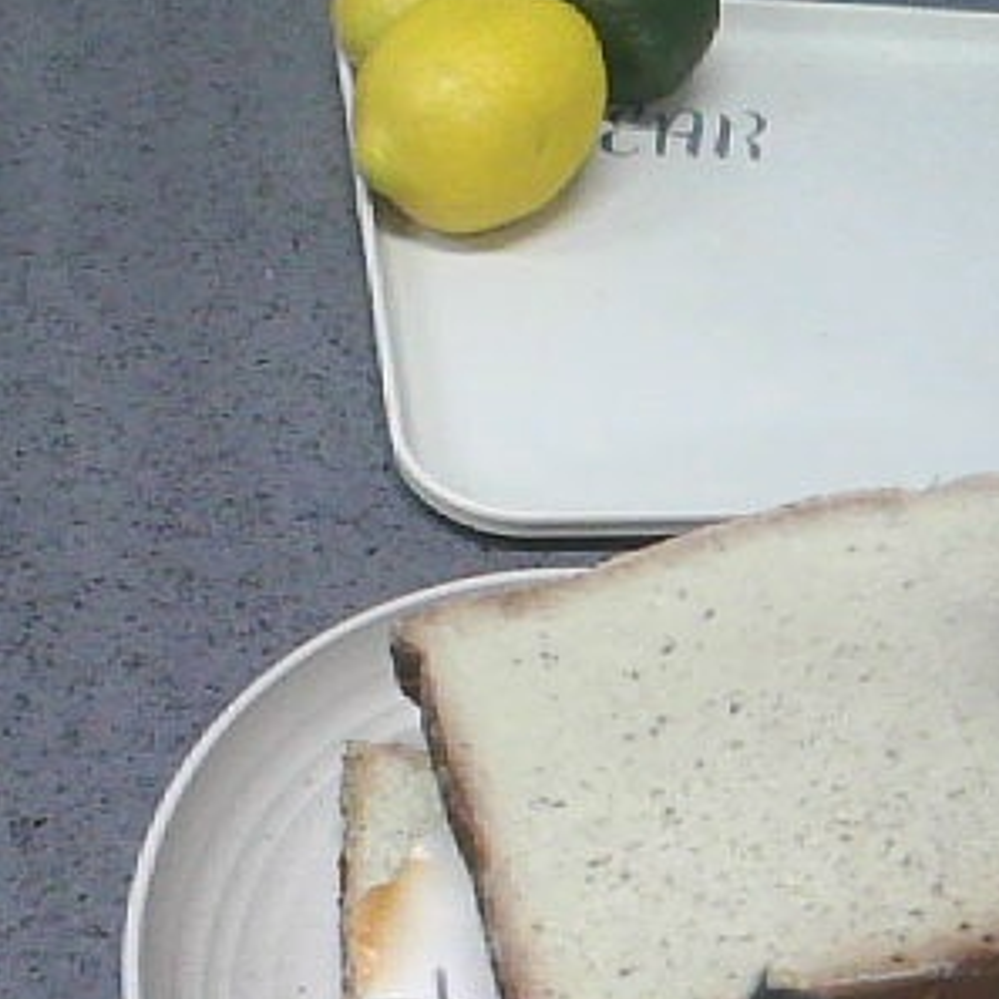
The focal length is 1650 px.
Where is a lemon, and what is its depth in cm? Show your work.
Position in the image: (486, 85)
Edges: (354, 111), (603, 111)
Size in pixels = 603 - 354 = 249 px
True size ≈ 7.3 cm
Depth = focal length · true size / size in pixels = 1650 · 7.3 / 249 = 48.4 cm
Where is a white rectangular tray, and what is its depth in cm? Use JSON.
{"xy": [916, 247], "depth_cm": 53.7}
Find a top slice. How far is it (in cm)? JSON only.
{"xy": [842, 745], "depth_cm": 30.0}
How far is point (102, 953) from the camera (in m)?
0.335
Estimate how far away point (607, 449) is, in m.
0.453
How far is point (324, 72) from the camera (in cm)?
55.2
